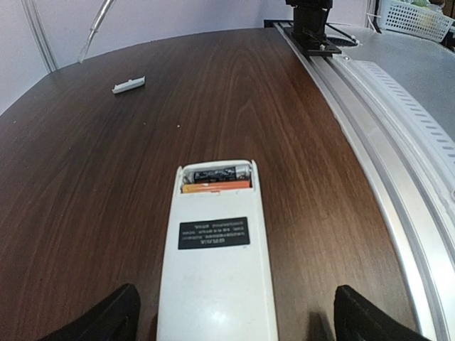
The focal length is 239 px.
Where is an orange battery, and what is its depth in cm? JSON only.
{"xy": [215, 186], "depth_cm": 14.7}
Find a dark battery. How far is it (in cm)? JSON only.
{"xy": [217, 173], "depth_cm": 15.7}
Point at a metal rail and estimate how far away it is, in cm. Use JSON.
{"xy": [398, 178], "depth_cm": 15.4}
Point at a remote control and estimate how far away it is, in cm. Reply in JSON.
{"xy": [217, 270], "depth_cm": 10.6}
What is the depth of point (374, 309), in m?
0.066
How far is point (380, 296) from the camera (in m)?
0.101
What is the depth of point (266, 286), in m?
0.099
